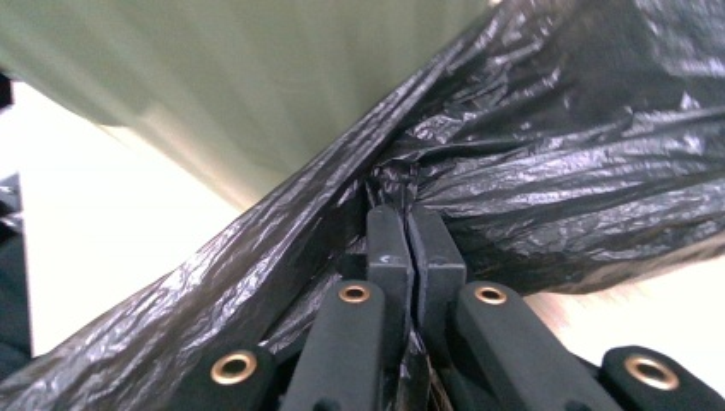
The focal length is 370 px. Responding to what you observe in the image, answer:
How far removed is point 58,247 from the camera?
180 millimetres

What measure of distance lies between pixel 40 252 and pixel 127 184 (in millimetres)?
51

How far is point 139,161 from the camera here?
0.200m

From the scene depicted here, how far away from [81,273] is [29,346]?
15.5cm

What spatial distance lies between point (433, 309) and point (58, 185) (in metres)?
0.221

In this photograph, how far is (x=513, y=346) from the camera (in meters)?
0.057

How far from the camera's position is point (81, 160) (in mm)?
207

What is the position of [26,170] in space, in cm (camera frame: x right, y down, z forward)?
(-19.1, -2.0, 21.0)

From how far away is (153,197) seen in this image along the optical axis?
0.610 ft

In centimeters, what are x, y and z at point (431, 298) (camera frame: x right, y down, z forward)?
(1.4, 1.9, 7.7)

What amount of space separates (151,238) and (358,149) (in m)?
0.114

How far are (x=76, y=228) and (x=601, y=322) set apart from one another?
22.8 cm

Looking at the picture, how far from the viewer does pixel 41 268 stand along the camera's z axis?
17.6cm

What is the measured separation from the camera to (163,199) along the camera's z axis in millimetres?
185

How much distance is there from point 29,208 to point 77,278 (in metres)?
0.061

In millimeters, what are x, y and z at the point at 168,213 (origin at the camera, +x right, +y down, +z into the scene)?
(-94, 4, 180)

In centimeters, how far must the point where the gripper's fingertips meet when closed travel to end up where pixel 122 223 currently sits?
14.4

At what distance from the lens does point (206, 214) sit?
17.6 centimetres

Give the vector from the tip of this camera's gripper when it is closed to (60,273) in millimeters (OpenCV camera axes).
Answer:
(-150, 25, 61)

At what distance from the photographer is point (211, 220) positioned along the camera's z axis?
6.86 inches
